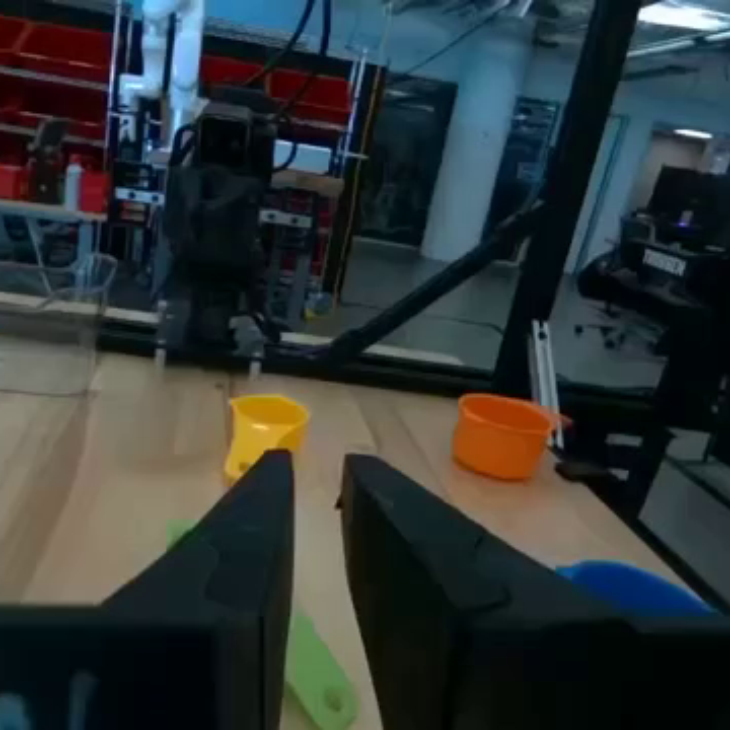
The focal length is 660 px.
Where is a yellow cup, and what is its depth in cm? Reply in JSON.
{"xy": [270, 418], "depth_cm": 58.1}
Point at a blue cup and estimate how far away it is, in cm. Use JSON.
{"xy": [621, 585], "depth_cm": 38.7}
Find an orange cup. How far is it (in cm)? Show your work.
Pixel: (503, 424)
Opposite edges: (454, 430), (544, 445)
Size in pixels = sqrt((544 - 454)^2 + (445 - 430)^2) = 91 px
True size ≈ 8.0 cm
Depth = focal length * true size / size in pixels = 660 * 8.0 / 91 = 58.0 cm
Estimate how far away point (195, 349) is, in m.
0.750
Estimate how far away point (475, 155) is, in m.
4.723
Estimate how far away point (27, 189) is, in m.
2.992
